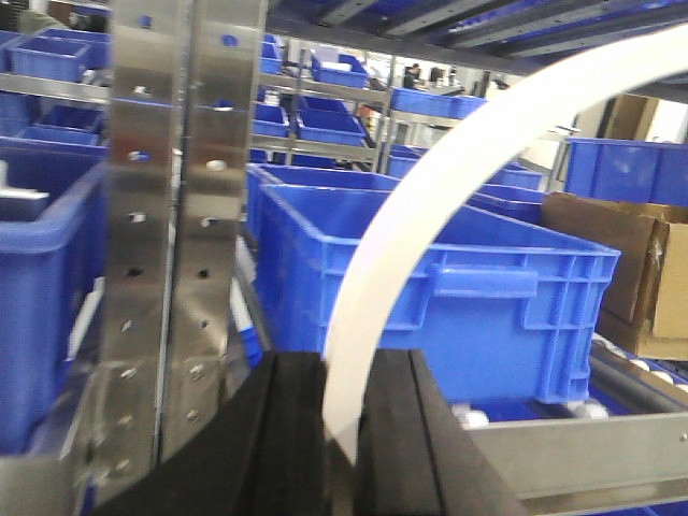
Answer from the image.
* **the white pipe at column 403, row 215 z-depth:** 0.096 m
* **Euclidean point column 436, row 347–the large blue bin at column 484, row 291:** 0.075 m
